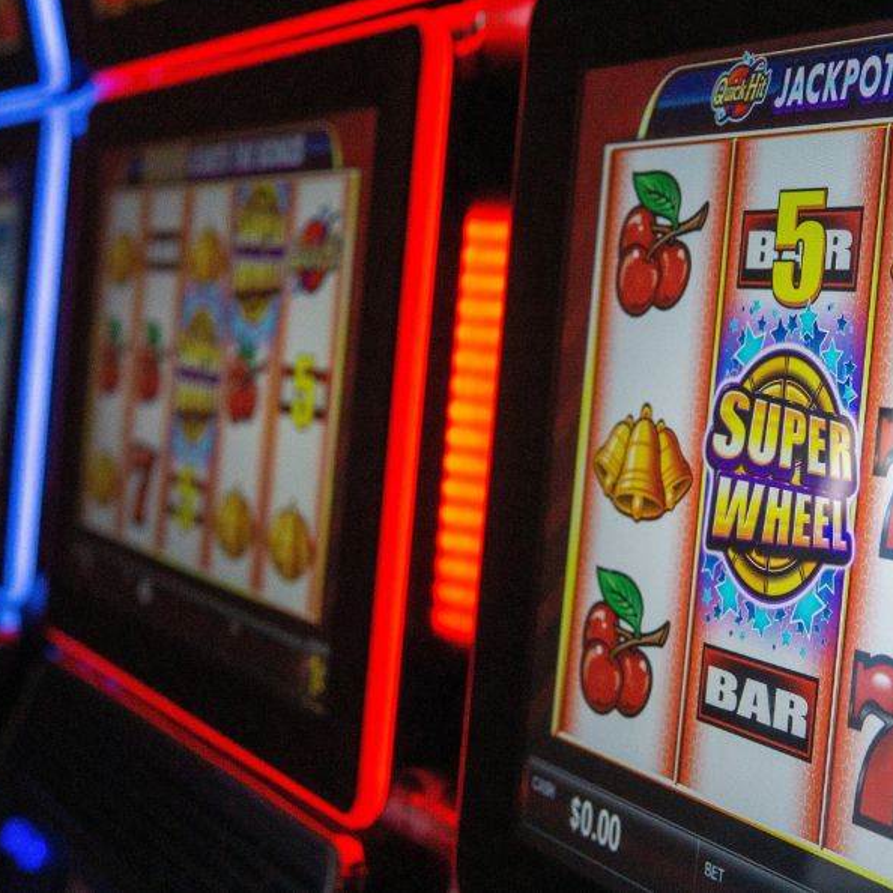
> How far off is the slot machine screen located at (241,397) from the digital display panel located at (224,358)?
0.03 m
